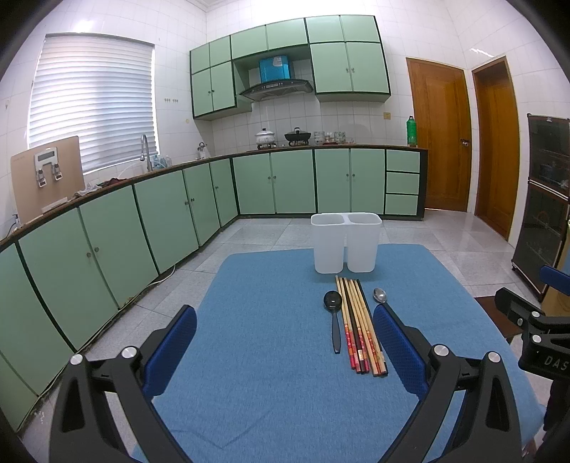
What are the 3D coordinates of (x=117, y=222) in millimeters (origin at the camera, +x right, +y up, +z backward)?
(-1024, 124, -1047)

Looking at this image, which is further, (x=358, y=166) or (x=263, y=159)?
(x=263, y=159)

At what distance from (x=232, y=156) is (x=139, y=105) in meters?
1.234

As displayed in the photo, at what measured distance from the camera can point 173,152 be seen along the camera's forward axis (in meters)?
2.103

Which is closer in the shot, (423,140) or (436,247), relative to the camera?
(436,247)

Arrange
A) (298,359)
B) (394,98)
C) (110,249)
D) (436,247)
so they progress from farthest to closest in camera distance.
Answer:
(394,98)
(436,247)
(110,249)
(298,359)

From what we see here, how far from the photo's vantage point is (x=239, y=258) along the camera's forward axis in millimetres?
595

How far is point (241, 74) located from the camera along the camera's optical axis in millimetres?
2116

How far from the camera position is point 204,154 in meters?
2.475

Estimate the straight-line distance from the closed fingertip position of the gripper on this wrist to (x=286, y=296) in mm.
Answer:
311

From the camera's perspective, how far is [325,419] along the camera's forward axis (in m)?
0.195

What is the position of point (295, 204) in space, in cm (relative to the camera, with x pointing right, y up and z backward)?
(12.0, 40.9, -237.9)

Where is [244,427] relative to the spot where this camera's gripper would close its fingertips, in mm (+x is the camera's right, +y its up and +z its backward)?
(-49, -189, -60)

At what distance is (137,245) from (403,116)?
3010 millimetres

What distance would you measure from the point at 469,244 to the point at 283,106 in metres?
2.621

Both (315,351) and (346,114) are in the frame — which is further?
(346,114)

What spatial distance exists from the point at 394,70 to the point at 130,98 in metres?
2.957

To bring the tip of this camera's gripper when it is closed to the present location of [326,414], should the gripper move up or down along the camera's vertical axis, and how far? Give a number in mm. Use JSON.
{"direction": "down", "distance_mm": 175}

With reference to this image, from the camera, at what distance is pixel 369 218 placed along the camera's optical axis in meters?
0.478

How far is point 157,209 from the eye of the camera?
1355 mm

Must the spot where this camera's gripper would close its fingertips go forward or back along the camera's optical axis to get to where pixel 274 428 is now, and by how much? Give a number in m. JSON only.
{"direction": "forward", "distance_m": 0.059}

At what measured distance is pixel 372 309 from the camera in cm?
36.4

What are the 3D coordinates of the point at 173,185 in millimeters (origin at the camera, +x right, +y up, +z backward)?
(-851, 434, -1477)

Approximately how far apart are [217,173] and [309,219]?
1.090 m

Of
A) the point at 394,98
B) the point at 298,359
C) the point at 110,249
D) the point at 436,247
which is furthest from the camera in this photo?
the point at 394,98

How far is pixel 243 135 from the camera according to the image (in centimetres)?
269.8

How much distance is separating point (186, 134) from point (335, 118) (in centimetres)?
184.1
